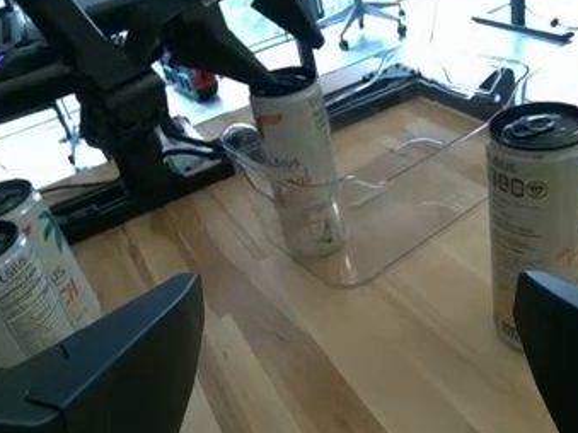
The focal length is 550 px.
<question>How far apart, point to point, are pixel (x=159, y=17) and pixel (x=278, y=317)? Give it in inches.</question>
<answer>Straight line: 9.5 inches.</answer>
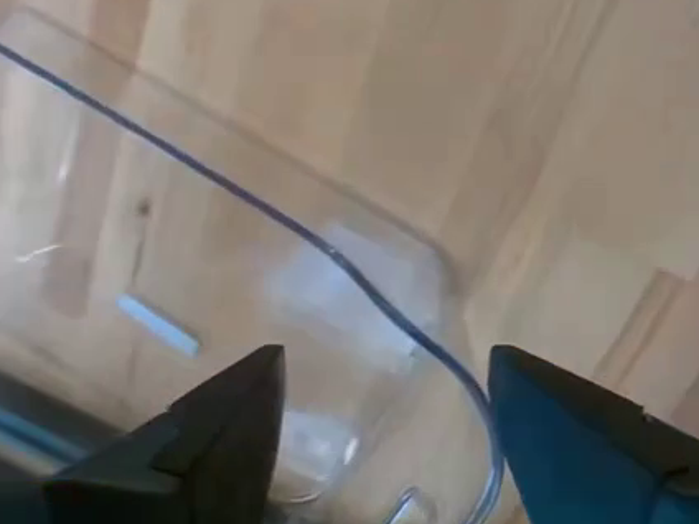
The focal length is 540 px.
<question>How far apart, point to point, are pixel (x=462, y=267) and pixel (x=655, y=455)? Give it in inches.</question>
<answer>Straight line: 5.6 inches.</answer>
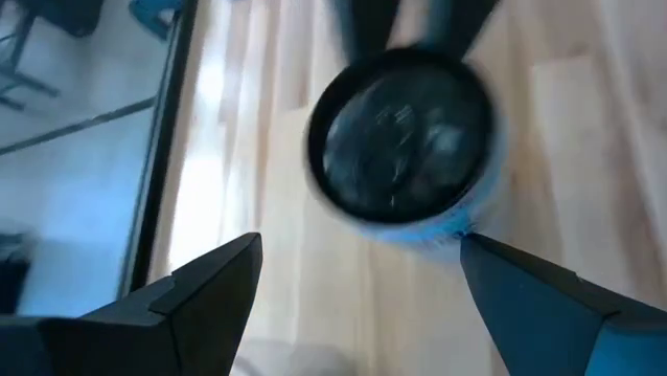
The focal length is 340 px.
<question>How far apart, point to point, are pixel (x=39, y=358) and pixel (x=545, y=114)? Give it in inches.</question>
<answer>Straight line: 10.3 inches.</answer>
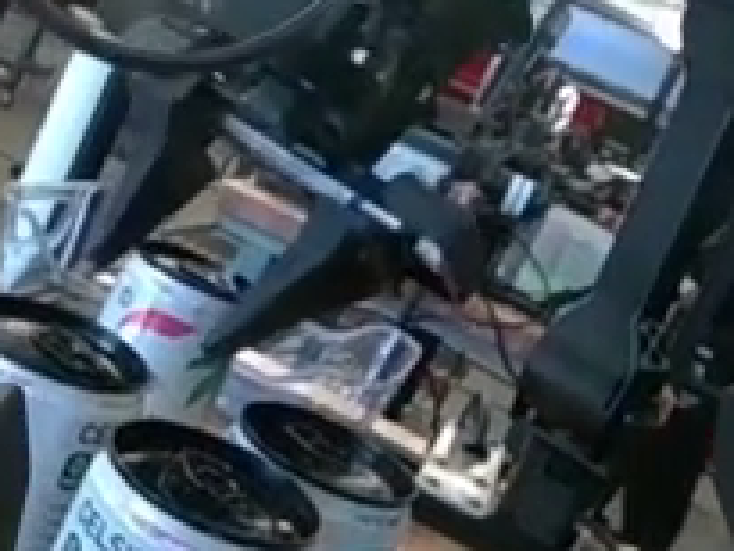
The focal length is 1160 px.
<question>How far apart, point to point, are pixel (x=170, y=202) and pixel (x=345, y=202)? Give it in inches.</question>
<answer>Straight line: 3.2 inches.</answer>
